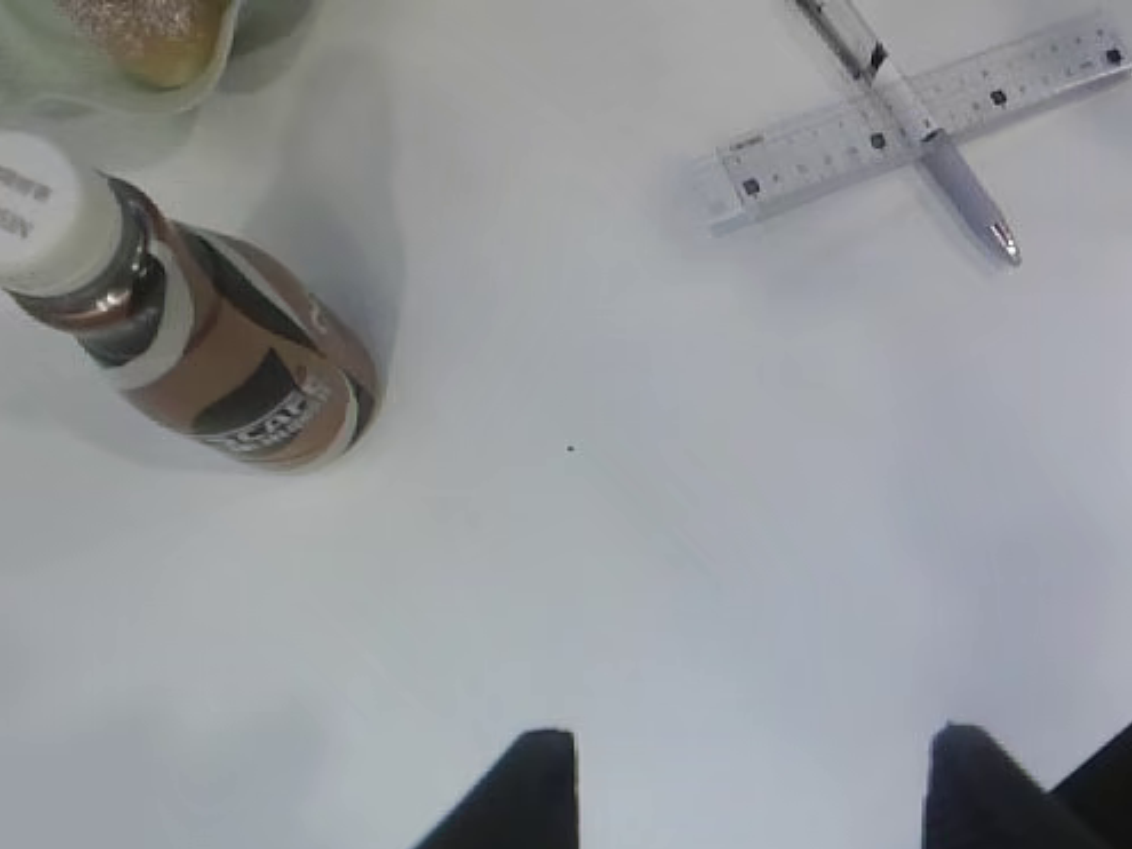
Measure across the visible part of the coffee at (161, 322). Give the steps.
Physical size: about 4.9 cm
Edge pixels: (124, 396), (209, 229)
Size in the image = sqrt((209 - 124)^2 + (396 - 229)^2) = 187 px
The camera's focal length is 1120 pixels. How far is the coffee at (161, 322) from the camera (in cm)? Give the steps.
Depth = focal length * physical size / size in the image = 1120 * 4.9 / 187 = 29.3 cm
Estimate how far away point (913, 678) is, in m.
0.383
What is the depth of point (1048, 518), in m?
0.393
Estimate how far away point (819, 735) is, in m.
0.380
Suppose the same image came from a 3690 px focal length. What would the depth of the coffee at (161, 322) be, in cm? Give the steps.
Depth = focal length * physical size / size in the image = 3690 * 4.9 / 187 = 96.7 cm
